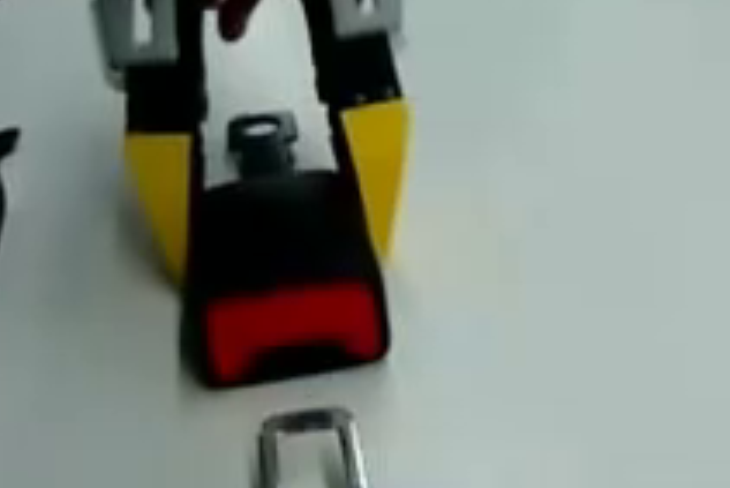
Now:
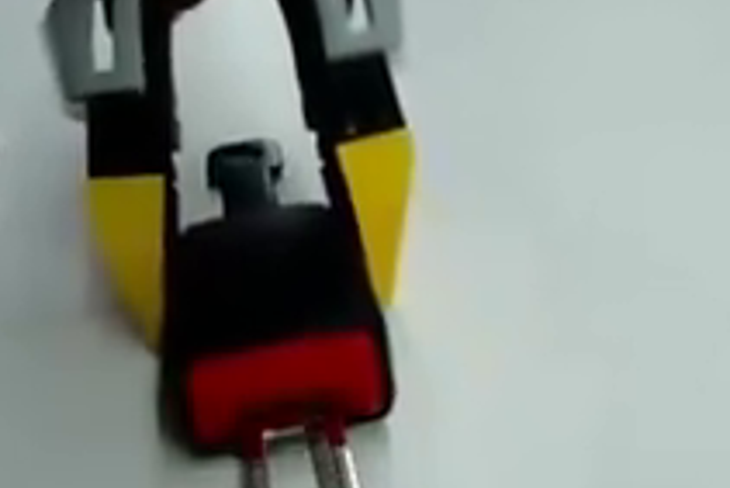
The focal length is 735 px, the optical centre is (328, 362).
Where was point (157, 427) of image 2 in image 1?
[178, 362]
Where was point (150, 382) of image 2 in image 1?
[173, 321]
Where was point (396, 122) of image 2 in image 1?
[395, 95]
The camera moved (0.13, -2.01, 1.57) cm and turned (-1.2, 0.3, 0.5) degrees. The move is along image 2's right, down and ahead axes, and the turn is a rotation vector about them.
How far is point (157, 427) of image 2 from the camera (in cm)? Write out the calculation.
Match in image 1: (178, 362)
Lens distortion: small
Without the rotation = (178, 362) rotated by (1.2, -0.3, -0.5) degrees = (174, 348)
Parallax in y = 348 − 427 = -79 px
Pixels from centre = 348 − 362 = -14 px
Depth = (focal length × move down − pixels from centre × move ahead) / parallax = (735 × (-2.01) − (-14) × 1.57) / (-79) = (-1477.35 − (-21.98)) / (-79) = -1455.37 / (-79) = 18.4 cm
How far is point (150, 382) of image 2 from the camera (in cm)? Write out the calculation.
Match in image 1: (173, 321)
Lens distortion: small
Without the rotation = (173, 321) rotated by (1.2, -0.3, -0.5) degrees = (168, 307)
Parallax in y = 307 − 382 = -75 px
Pixels from centre = 307 − 362 = -55 px
Depth = (focal length × move down − pixels from centre × move ahead) / parallax = (735 × (-2.01) − (-55) × 1.57) / (-75) = (-1477.35 − (-86.35)) / (-75) = -1391 / (-75) = 18.5 cm
